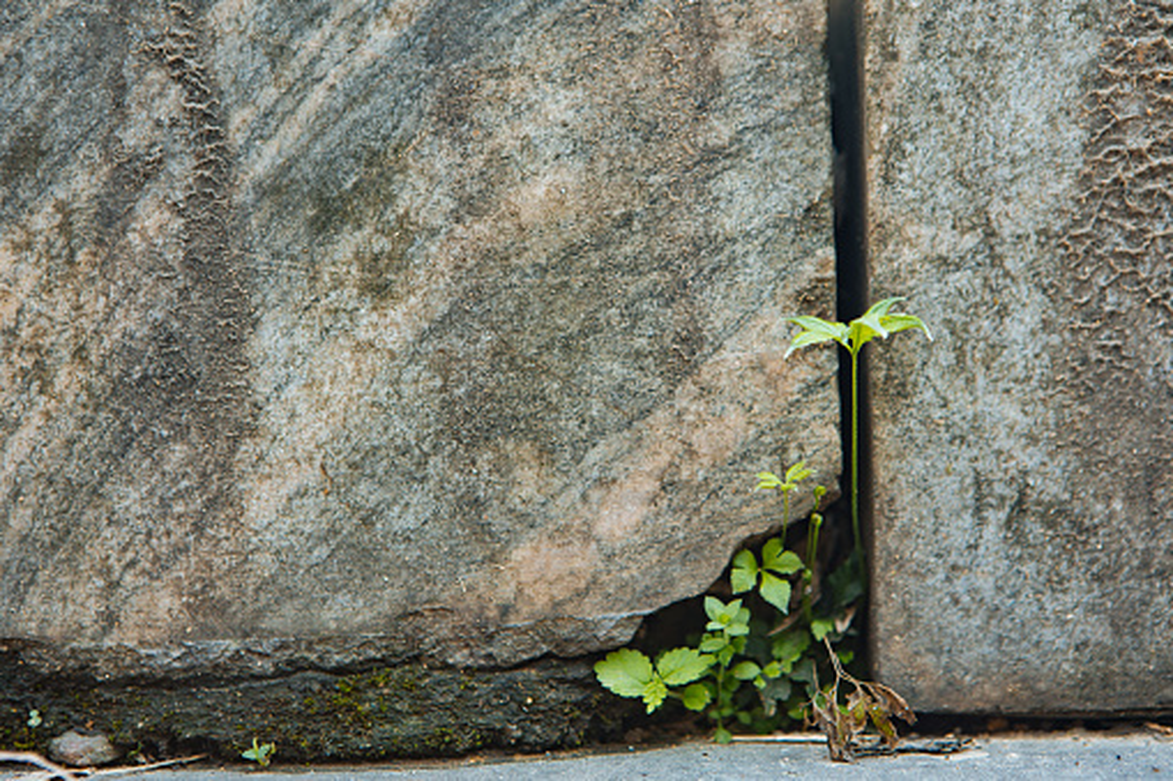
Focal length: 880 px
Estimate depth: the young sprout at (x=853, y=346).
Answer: 0.390 metres
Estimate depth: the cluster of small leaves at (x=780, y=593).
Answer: 0.389 metres
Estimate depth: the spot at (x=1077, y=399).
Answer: 0.394 metres
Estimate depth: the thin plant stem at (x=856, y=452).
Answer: 0.414 metres
